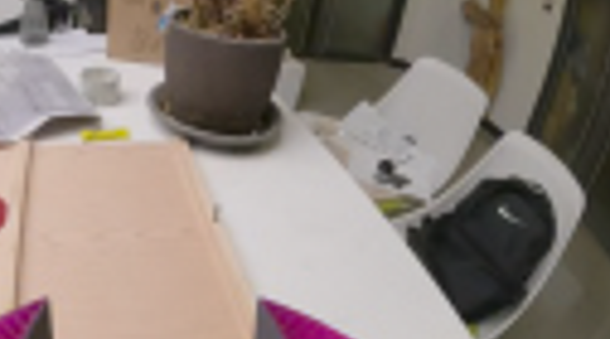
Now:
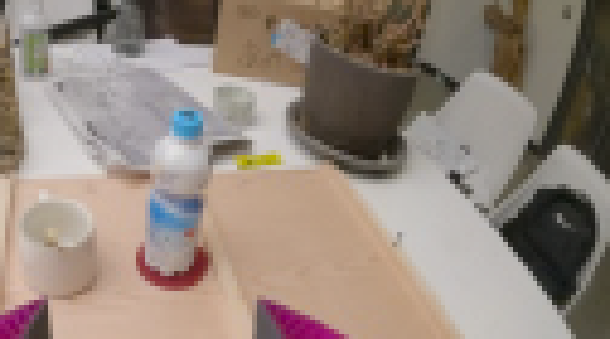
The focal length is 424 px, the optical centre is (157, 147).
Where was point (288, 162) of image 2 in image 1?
[136, 137]
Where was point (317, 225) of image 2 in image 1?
[137, 194]
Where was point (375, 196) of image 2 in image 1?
[220, 171]
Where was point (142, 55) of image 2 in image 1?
[45, 45]
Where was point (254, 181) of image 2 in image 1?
[90, 153]
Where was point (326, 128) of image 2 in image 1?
[179, 104]
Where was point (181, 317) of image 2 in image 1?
out of view
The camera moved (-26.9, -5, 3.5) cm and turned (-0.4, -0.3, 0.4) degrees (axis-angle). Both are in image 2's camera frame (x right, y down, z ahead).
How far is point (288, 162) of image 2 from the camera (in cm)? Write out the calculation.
Same point in image 1: (136, 137)
Lens distortion: small
Without the rotation = (136, 137) rotated by (0.4, 0.3, -0.4) degrees = (138, 134)
Shift in x = 138 - 288 = -150 px
Pixels from centre = 138 - 157 = -19 px
Depth = (focal length × move right - pixels from centre × move ahead) / shift = (424 × (-26.9) - (-19) × 3.5) / (-150) = (-11405.6 - (-66.5)) / (-150) = -11339.1 / (-150) = 75.6 cm
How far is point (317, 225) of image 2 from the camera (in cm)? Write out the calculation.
Same point in image 1: (137, 194)
Lens distortion: too large to triangulate
Depth ≈ 60.3 cm
